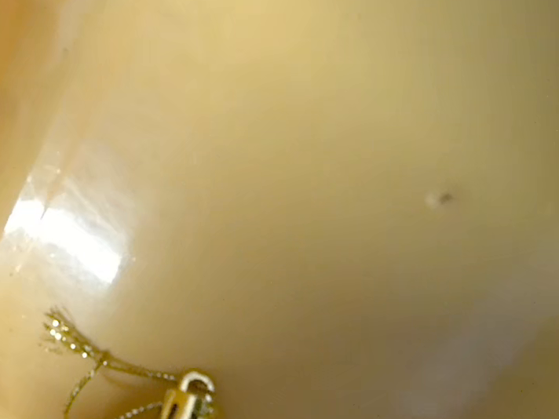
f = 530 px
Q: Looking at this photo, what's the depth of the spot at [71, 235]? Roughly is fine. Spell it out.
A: ten centimetres
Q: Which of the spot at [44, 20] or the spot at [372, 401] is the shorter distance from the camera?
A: the spot at [44, 20]
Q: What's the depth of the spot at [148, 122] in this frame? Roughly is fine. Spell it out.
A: nine centimetres
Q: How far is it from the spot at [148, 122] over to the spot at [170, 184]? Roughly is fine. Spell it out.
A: one centimetre
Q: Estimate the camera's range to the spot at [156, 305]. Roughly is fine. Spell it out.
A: ten centimetres
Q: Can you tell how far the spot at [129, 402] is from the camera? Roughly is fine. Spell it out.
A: ten centimetres
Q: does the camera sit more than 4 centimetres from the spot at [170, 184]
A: yes
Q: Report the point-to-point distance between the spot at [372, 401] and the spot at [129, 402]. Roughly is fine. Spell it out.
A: five centimetres
